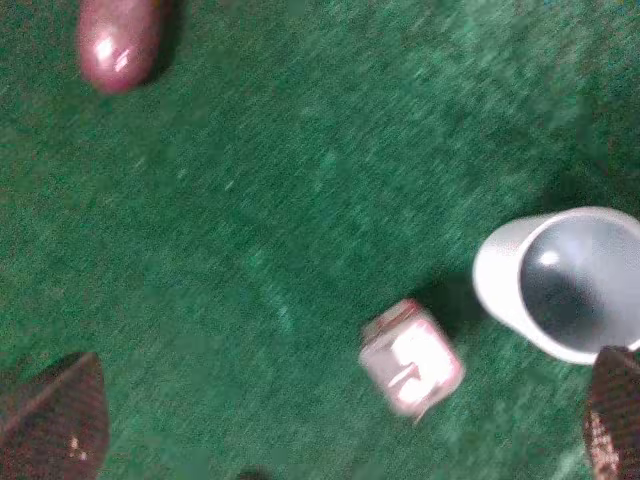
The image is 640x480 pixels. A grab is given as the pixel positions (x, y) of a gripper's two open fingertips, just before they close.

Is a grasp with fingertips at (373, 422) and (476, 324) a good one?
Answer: Yes

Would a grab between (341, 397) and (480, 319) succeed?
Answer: Yes

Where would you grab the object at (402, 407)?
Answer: [[363, 389], [454, 320]]

